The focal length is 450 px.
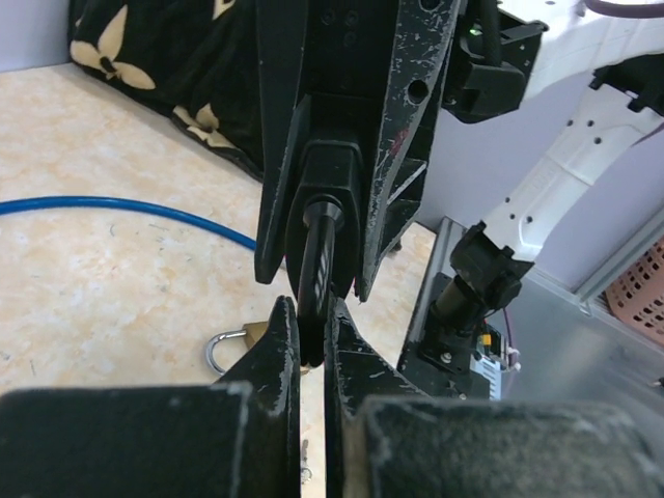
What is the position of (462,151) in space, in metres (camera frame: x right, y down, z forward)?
(0.238, -0.178, 0.831)

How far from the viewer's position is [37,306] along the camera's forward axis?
1.292 feet

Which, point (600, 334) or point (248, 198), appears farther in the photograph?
point (600, 334)

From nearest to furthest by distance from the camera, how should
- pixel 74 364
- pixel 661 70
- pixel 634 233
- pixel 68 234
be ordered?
1. pixel 74 364
2. pixel 661 70
3. pixel 68 234
4. pixel 634 233

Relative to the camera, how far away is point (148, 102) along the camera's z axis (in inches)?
28.97

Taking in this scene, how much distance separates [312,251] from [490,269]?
1.465 ft

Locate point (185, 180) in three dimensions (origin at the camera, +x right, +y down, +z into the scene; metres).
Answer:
(-0.211, -0.099, 0.635)

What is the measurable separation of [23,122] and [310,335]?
2.099 feet

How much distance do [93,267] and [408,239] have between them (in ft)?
1.631

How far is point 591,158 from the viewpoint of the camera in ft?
1.541

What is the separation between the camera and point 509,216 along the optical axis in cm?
52.6

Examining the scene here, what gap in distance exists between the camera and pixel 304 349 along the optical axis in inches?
4.99

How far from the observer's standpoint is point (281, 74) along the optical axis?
0.572ft

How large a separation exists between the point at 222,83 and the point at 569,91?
0.551m

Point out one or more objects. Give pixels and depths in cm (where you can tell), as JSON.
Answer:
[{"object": "dark pin", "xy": [320, 260], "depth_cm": 13.6}, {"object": "blue cable", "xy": [56, 202]}]

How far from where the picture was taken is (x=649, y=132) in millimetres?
439

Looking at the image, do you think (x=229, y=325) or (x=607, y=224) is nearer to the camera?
(x=229, y=325)

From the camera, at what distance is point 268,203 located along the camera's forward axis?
0.169 metres
